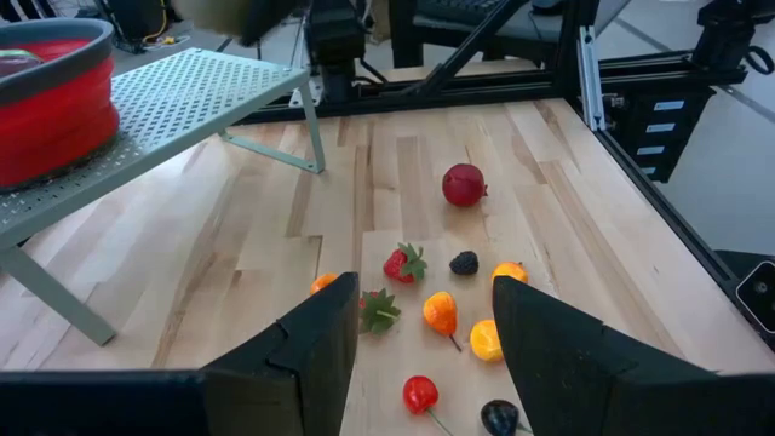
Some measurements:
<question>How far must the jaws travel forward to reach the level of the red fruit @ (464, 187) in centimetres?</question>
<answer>31.4 centimeters</answer>
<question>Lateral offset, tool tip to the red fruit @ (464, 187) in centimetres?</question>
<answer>right: 6.8 centimeters</answer>
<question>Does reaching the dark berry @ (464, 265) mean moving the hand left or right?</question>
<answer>right</answer>
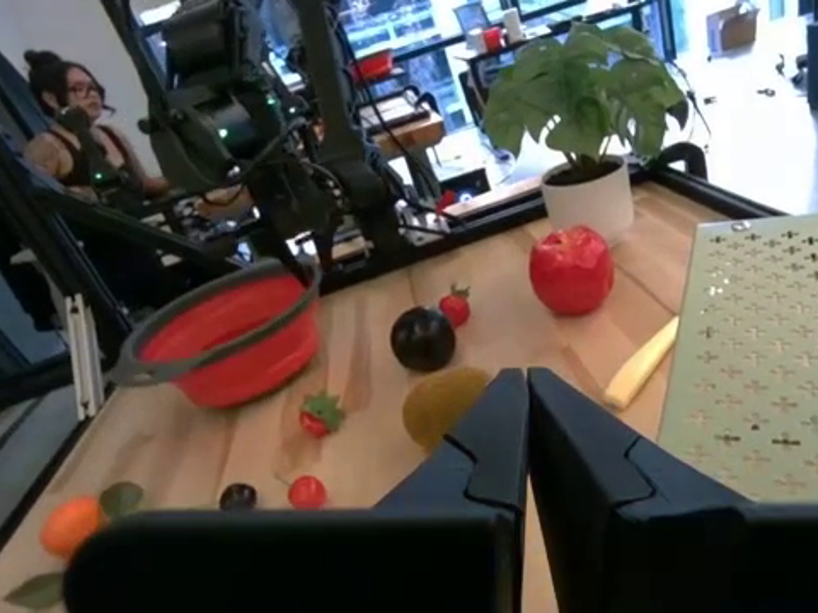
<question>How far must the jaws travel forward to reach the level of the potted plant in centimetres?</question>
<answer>41.8 centimeters</answer>
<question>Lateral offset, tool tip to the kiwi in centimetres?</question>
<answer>left: 3.6 centimeters</answer>
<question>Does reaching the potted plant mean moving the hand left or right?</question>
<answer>right</answer>
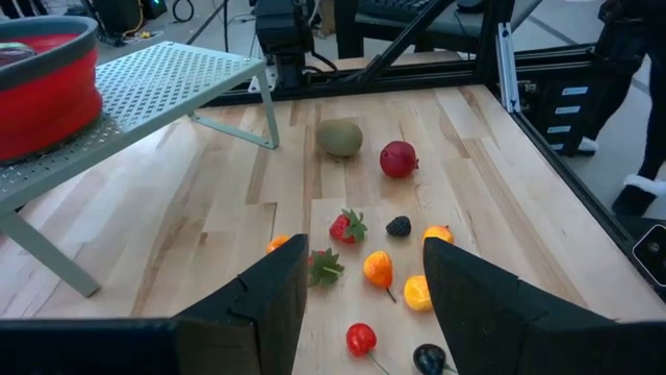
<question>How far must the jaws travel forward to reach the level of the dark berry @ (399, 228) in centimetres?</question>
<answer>23.2 centimeters</answer>
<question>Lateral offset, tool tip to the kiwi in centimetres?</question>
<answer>left: 0.8 centimeters</answer>
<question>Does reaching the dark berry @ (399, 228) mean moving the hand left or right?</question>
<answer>right</answer>
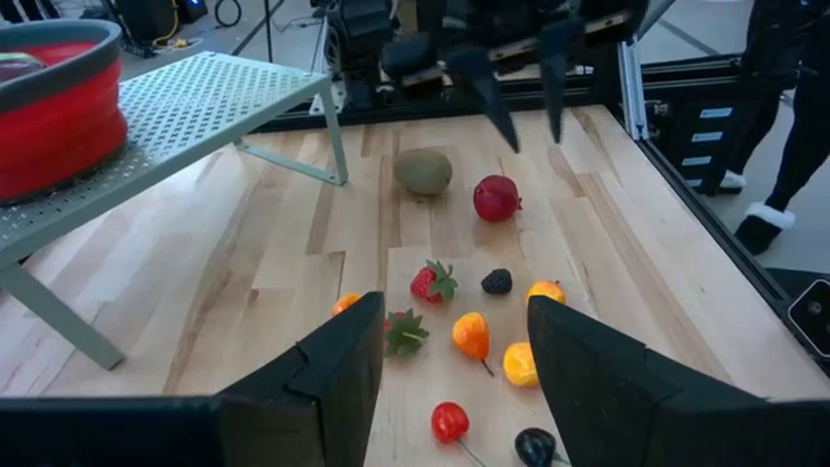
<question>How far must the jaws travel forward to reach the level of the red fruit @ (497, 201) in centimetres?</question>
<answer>31.4 centimeters</answer>
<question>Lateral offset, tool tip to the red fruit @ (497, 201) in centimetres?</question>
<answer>right: 6.8 centimeters</answer>
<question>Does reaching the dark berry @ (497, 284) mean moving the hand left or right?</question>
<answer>right</answer>
